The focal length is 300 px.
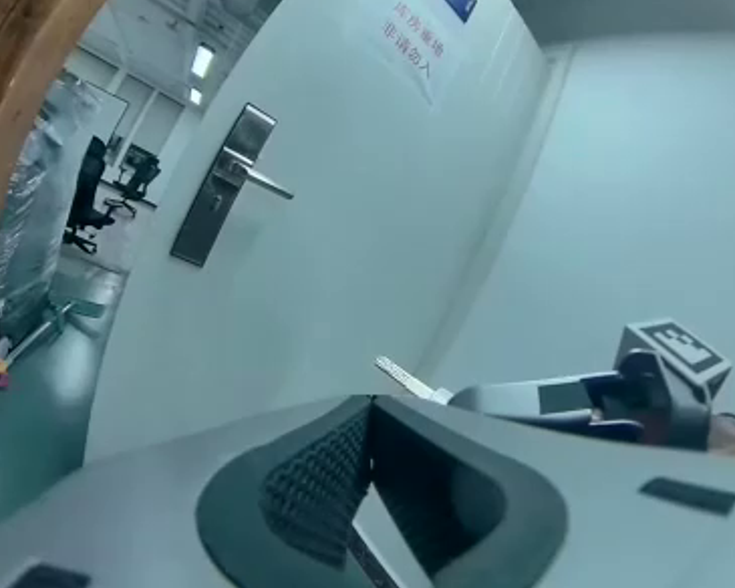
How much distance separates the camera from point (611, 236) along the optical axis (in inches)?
28.13

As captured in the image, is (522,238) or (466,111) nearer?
(466,111)

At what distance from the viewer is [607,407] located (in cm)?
15.1

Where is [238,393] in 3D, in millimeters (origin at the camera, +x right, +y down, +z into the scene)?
(-320, 257, 729)

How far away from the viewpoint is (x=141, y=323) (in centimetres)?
55.7

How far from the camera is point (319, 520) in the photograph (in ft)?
0.281

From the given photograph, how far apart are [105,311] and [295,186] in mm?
1690

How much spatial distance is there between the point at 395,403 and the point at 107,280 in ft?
8.677

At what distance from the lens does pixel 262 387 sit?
759mm

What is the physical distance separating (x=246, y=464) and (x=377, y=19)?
2.764 feet

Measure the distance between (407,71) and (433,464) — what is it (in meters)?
0.828

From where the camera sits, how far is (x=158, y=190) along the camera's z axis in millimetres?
4141

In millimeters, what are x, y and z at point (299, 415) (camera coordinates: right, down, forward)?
(-21, 39, 94)

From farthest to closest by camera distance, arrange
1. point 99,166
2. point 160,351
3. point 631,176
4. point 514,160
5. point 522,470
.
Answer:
point 99,166 > point 514,160 > point 631,176 > point 160,351 > point 522,470

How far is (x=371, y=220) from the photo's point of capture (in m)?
0.746

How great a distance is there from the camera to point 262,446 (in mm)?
74

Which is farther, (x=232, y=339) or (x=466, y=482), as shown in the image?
(x=232, y=339)

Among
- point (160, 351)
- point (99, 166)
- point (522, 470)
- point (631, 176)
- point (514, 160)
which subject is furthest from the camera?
point (99, 166)

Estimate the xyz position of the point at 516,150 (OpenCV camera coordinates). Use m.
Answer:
(0.540, -0.502, 0.944)

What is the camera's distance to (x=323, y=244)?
2.305ft

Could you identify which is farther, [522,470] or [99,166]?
[99,166]

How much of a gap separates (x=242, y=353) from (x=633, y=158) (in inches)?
47.96

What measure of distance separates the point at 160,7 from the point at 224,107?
11.758 ft
